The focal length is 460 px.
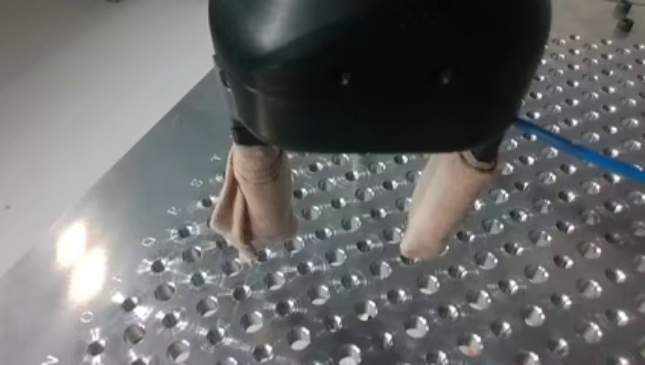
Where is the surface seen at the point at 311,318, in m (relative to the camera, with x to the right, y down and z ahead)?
(-0.007, 0.048, 0.181)

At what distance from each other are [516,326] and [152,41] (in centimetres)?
30.6

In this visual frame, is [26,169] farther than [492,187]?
Yes

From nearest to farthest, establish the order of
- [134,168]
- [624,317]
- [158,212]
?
[624,317], [158,212], [134,168]

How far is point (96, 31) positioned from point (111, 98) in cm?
9.9

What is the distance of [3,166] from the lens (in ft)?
0.823

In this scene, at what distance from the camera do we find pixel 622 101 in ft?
0.888

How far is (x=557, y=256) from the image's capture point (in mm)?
196

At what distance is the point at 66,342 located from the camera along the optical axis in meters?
0.178

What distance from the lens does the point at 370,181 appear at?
232mm

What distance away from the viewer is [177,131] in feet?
0.868

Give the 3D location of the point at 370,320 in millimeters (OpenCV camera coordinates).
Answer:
(17, 48, 179)

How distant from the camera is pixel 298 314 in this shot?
0.598ft

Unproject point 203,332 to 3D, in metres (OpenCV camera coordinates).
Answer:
(-0.048, 0.052, 0.179)

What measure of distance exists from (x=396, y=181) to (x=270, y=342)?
10.1cm

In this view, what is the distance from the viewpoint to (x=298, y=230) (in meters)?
0.212

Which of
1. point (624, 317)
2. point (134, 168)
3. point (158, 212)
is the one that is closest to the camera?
point (624, 317)

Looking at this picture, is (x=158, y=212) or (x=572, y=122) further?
(x=572, y=122)

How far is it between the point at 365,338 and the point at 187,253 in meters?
0.087

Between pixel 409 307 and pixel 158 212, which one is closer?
pixel 409 307

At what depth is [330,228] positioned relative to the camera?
0.695 ft

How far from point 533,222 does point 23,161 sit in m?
0.264

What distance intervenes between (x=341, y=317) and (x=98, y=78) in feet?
0.787
